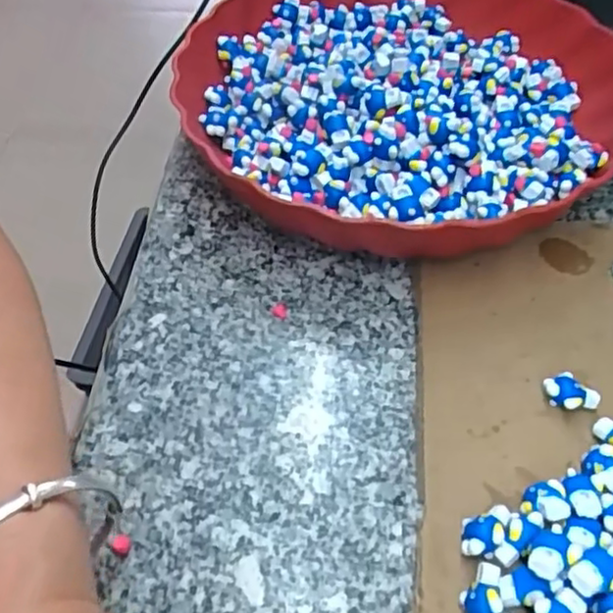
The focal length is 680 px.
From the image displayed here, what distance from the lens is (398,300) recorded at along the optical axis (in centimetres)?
32.8

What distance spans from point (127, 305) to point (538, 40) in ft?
1.03

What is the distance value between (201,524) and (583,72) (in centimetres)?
33.2

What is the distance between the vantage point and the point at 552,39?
429 mm

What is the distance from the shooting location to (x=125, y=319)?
32.0 cm

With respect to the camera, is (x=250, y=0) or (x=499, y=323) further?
(x=250, y=0)

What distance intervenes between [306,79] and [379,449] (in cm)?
20.5

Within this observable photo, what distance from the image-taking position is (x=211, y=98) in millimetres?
384

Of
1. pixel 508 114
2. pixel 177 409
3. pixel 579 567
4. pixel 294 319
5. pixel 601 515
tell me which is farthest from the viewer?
pixel 508 114

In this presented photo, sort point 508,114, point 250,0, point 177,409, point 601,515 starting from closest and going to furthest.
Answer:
point 601,515, point 177,409, point 508,114, point 250,0

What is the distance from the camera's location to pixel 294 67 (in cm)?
39.4

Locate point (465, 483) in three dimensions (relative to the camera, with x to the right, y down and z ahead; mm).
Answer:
(62, 69, 267)

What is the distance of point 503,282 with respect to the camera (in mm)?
332

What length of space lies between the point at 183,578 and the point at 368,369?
0.12 metres

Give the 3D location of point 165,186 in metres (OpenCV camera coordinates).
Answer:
(-0.079, -0.067, 0.379)

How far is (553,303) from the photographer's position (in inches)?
12.70

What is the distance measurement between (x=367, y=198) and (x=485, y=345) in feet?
0.30

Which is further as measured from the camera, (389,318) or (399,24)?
(399,24)

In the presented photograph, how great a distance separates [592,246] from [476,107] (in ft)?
0.33

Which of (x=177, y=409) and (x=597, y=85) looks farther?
(x=597, y=85)

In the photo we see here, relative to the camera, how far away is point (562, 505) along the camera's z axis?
9.71 inches

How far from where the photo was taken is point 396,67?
36.7 centimetres

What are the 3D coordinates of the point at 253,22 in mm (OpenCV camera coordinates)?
(-33, -178, 420)
